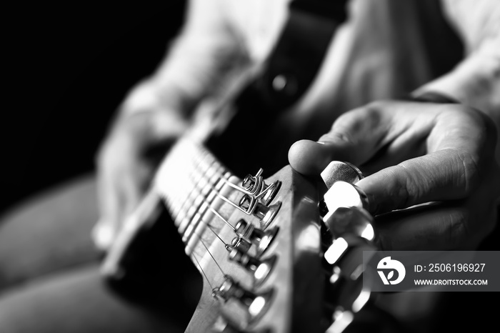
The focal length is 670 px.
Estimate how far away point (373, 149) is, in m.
0.27
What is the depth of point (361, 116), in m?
0.27
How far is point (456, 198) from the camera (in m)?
0.25
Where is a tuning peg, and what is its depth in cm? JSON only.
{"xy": [244, 297], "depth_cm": 21.5}
